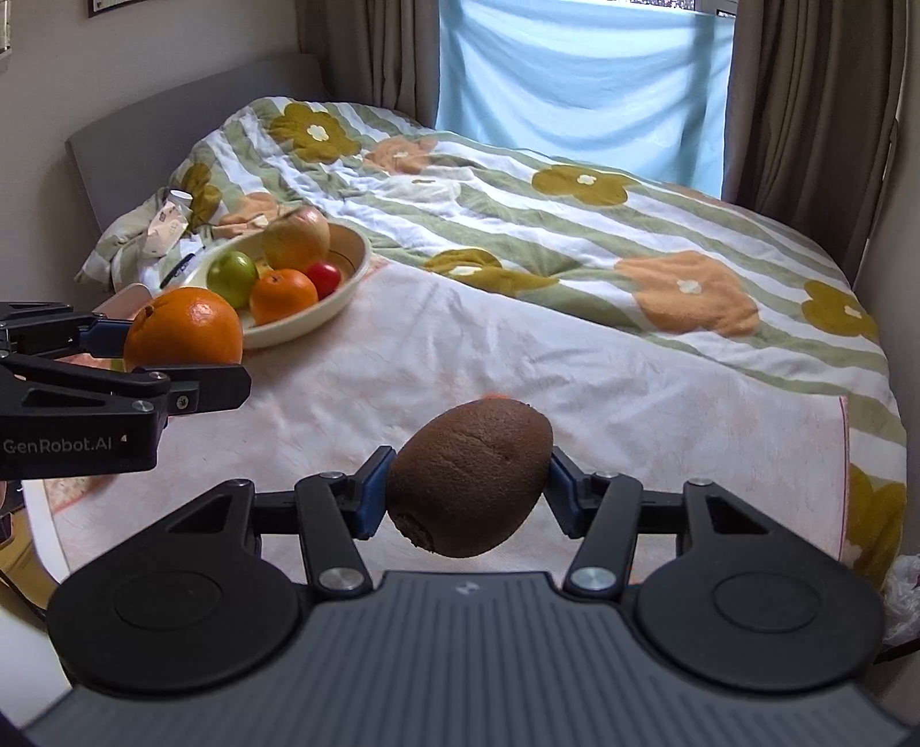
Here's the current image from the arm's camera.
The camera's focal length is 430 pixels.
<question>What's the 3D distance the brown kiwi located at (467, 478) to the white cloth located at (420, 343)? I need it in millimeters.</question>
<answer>226</answer>
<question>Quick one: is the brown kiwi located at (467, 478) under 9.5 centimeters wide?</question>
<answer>yes</answer>
